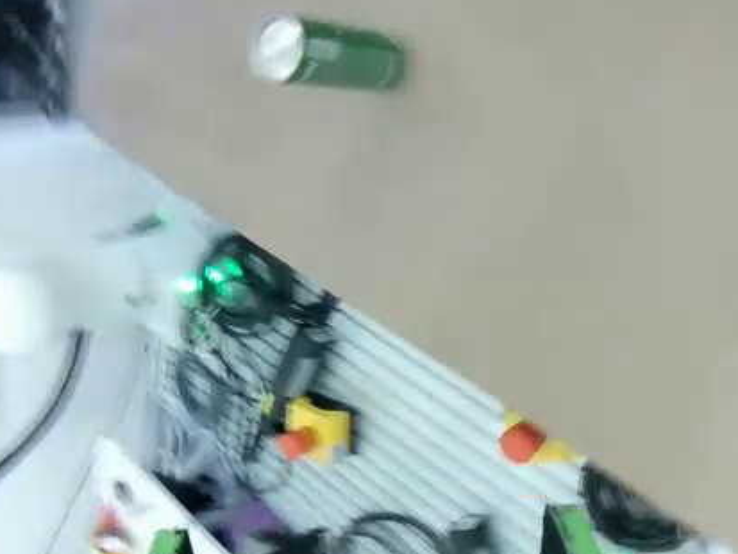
Give an estimate of the distance between the can at pixel 327,54 and point 701,59. Roughly is fine.
=> 11 inches
Depth reading at point 519,318? Roughly is fine.
=> 21 inches
The can at pixel 327,54 or point 265,16, which one's closer?
=> the can at pixel 327,54
Need depth of point 613,402 from the camera. Roughly is fine.
=> 19 inches
What's the camera depth reading for point 540,18? Roughly is fine.
=> 18 inches
depth from camera for point 694,431
Roughly is fine.
=> 18 inches
